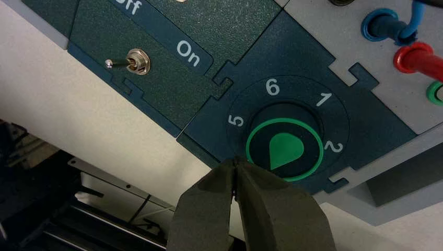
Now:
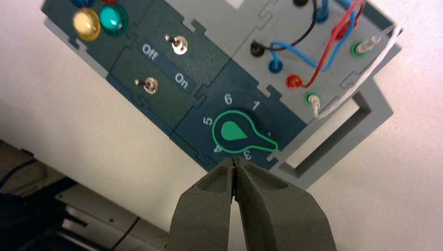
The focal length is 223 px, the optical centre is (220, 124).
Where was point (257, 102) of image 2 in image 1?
[327, 93]
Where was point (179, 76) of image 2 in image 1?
[183, 45]
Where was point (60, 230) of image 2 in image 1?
[76, 204]
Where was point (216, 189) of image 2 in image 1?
on the gripper
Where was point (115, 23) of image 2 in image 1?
out of view
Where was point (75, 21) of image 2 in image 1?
out of view
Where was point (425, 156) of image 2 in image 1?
out of view
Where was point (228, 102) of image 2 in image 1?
[272, 92]
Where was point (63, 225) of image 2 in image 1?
[79, 197]
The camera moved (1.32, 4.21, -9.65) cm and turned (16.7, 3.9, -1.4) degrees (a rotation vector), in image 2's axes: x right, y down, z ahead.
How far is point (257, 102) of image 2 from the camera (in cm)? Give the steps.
Match in image 1: (327, 93)
Lens distortion: small
With the camera's turn undone = (327, 93) rotated by (-16.7, -3.9, 1.4) degrees = (309, 161)
Parallax in y = 161 − 102 = 59 px
Pixels from centre = 161 − 124 = 37 px
Depth = (focal length × move down − pixels from centre × move ahead) / parallax = (223 × 4.21 − 37 × (-9.65)) / 59 = (938.83 − (-357.05)) / 59 = 1295.88 / 59 = 22.0 cm
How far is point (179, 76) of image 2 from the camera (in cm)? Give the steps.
Match in image 1: (183, 45)
Lens distortion: small
With the camera's turn undone = (183, 45) rotated by (-16.7, -3.9, 1.4) degrees = (171, 112)
Parallax in y = 112 − 76 = 36 px
Pixels from centre = 112 − 124 = -12 px
Depth = (focal length × move down − pixels from centre × move ahead) / parallax = (223 × 4.21 − (-12) × (-9.65)) / 36 = (938.83 − 115.8) / 36 = 823.03 / 36 = 22.9 cm
